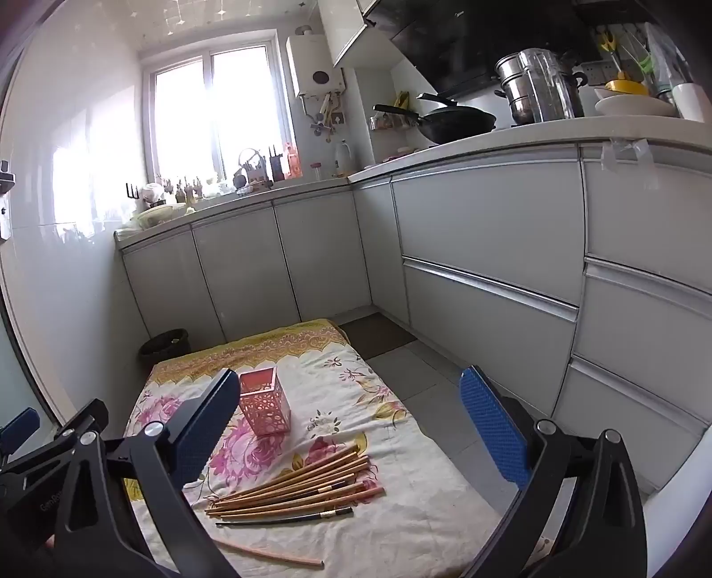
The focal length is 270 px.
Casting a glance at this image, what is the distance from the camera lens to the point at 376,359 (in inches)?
45.58

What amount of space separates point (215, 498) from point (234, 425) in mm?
178

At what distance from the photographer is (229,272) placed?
1.197 m

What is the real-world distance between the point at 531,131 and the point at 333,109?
5.326 ft

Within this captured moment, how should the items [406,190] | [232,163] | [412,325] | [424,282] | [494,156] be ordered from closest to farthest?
[494,156]
[406,190]
[424,282]
[412,325]
[232,163]

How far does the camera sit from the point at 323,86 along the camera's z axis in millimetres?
1438

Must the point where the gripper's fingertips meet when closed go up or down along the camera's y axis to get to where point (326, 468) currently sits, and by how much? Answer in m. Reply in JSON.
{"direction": "down", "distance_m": 0.221}

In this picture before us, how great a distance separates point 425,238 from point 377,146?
95.9 centimetres

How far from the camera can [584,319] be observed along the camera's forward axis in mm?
408

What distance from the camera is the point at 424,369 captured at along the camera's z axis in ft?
3.349

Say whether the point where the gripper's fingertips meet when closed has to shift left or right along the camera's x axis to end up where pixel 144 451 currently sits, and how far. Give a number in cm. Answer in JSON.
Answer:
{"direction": "left", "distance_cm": 6.0}

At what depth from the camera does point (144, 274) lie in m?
1.033

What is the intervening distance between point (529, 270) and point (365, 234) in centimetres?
91.1

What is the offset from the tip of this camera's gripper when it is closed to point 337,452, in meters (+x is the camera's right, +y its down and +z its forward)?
(-0.021, 0.206, 0.245)

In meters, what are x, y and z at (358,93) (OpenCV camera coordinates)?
(0.048, -1.279, 1.398)

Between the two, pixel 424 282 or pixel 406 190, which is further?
pixel 424 282

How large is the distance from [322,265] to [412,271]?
0.501 metres

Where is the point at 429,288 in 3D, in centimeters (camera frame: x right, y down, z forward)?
(28.1, -2.2, 96.0)

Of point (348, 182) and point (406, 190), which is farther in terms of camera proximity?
point (348, 182)

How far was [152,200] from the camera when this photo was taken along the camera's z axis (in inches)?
53.81

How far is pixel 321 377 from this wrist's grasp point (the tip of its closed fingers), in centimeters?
48.6

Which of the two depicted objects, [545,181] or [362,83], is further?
[362,83]

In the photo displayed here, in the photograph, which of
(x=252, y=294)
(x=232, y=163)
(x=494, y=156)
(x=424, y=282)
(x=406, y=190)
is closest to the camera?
(x=494, y=156)

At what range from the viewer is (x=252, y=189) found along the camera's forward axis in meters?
1.522

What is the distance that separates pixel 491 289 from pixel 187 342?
3.803 feet

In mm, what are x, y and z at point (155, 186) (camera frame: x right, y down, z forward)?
(-1275, -710, 1360)

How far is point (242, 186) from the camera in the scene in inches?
62.86
